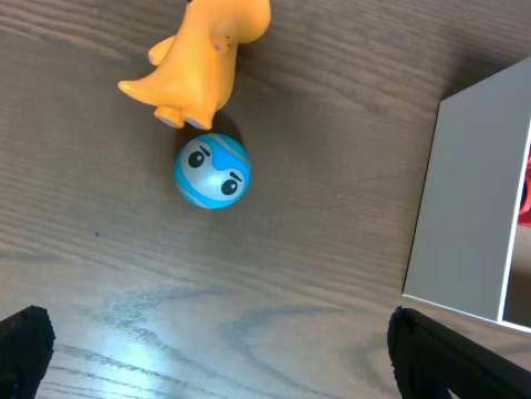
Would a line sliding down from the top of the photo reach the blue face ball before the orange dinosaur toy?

no

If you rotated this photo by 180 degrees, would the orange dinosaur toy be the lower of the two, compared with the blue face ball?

yes

